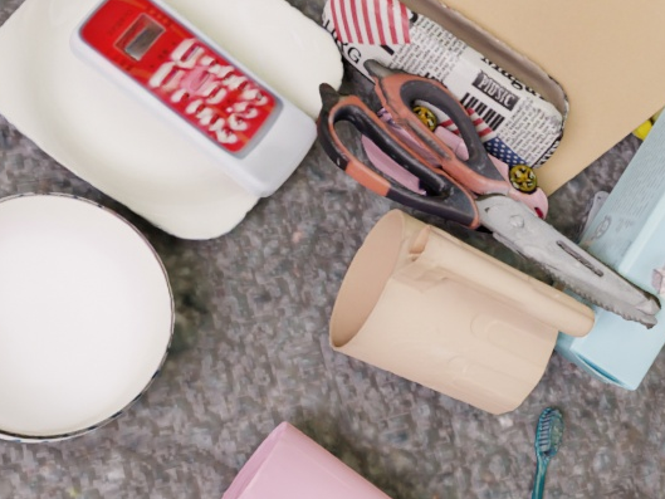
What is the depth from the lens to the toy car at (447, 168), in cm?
69.1
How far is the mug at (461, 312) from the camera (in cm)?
62.6
